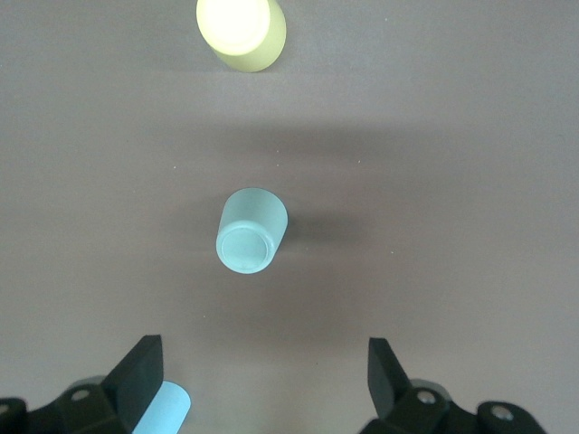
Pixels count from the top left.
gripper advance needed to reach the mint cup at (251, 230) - 166 mm
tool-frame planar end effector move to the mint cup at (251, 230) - Left by 25 mm; up by 30 mm
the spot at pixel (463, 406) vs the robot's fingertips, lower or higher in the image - Lower
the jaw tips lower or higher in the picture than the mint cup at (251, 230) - Lower
